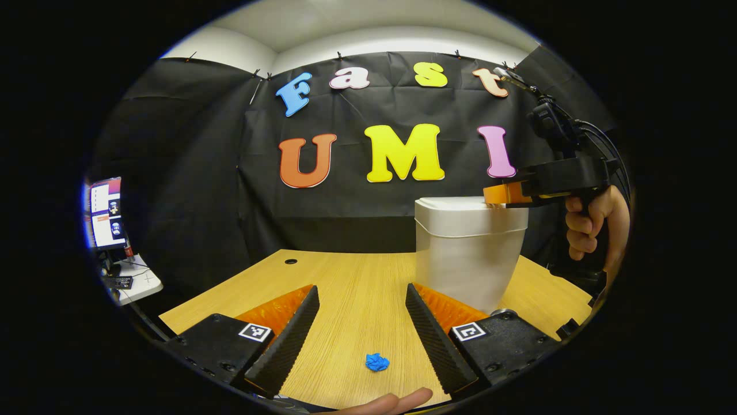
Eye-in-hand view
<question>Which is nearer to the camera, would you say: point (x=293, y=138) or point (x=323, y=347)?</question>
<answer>Point (x=323, y=347) is in front.</answer>
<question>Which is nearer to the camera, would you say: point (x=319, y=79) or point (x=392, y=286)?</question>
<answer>Point (x=392, y=286) is in front.</answer>
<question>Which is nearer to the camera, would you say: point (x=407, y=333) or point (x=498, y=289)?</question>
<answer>Point (x=498, y=289) is in front.</answer>
